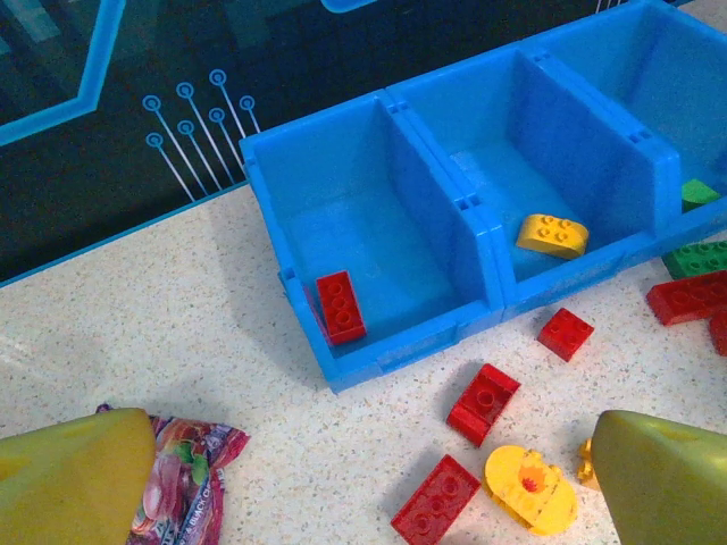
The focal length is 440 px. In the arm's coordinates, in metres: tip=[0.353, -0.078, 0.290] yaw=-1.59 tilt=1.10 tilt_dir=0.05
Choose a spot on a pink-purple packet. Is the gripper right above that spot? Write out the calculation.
Pink-purple packet: at (176, 477)
Where the gripper would land: (416, 542)
Error right in the picture ~ -0.174 m
Error up in the picture ~ 0.037 m
Picture right, in the arm's axes = (cos(yaw), sin(yaw)) = (cos(-1.59), sin(-1.59)) = (-0.019, -1.000)
Picture up, in the arm's axes = (-sin(yaw), cos(yaw)) = (1.000, -0.019)
Move = error right * picture right + error up * picture up = -0.174 * (-0.019, -1.000) + 0.037 * (1.000, -0.019) = (0.040, 0.173) m
Target = tip + move = (0.353, -0.078) + (0.040, 0.173) = (0.393, 0.095) m
Length of the move = sqrt(0.040**2 + 0.173**2) = 0.178 m
Lined up (within 0.02 m)? 0.178 >= 0.02, so no
